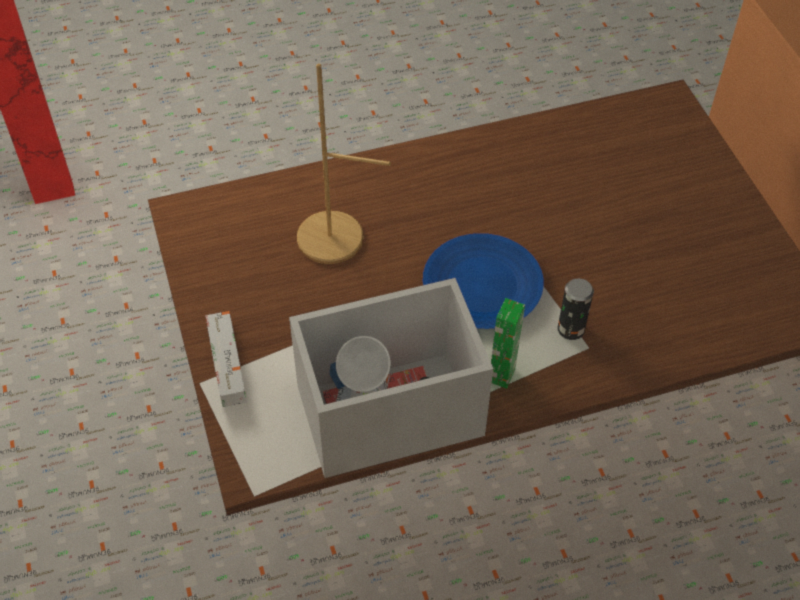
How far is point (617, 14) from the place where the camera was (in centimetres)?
403.5

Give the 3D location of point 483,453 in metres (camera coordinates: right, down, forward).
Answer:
(0.215, 0.396, 2.987)

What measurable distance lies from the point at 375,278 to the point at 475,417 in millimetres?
417

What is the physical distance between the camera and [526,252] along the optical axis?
2335 mm

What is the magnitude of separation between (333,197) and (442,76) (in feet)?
4.969

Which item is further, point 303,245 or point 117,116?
point 117,116

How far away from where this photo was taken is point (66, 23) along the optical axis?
3.990 meters

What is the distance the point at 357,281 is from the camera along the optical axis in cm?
231.3

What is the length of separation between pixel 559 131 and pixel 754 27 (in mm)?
633

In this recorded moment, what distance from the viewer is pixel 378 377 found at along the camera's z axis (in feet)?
6.573

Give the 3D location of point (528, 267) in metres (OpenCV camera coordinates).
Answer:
(0.257, -0.065, 2.318)

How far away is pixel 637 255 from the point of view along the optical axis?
2357 mm

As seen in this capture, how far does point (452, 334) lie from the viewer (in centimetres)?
210.9

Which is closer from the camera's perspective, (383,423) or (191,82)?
(383,423)

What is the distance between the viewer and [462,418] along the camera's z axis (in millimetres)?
2027

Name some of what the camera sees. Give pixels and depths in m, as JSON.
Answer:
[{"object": "bowl", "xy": [363, 363], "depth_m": 2.016}]

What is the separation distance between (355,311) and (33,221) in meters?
1.781

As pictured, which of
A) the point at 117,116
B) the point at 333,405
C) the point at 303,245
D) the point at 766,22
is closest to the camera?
the point at 333,405
